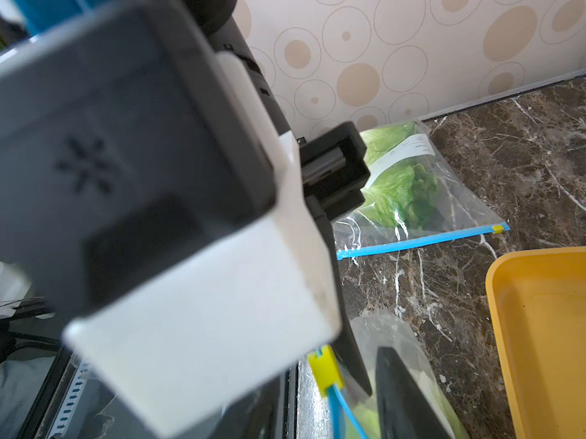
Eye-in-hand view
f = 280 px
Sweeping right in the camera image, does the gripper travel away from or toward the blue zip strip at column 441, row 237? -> toward
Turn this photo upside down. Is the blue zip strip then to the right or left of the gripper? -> left
